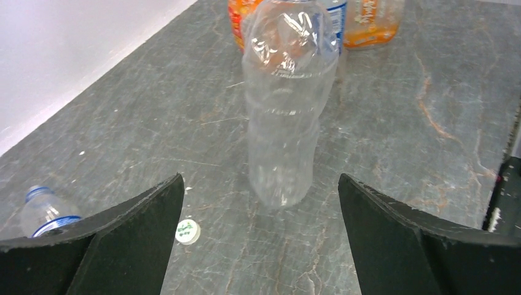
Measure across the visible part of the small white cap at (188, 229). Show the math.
True span ≈ 3.0 cm
Edge pixels: (184, 244), (192, 220)
Span in pixels = √((192 - 184)² + (244 - 220)²) = 25 px
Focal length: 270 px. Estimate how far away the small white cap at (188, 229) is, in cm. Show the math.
Depth = focal length · true span / span in pixels = 270 · 3.0 / 25 = 32.4 cm
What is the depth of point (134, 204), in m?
0.100
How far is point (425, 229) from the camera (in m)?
0.076
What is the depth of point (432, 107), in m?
0.383
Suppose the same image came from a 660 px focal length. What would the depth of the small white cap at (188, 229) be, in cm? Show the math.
Depth = focal length · true span / span in pixels = 660 · 3.0 / 25 = 79.2 cm
